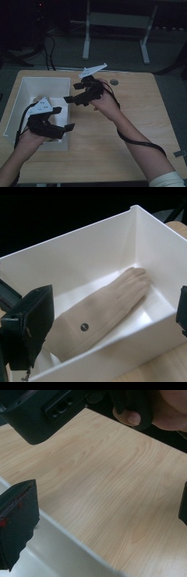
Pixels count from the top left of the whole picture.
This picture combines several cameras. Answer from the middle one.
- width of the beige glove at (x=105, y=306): 3.1 in
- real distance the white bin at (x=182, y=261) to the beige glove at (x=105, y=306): 5.9 in
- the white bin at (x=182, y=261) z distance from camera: 9.9 in
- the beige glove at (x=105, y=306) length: 9.2 in
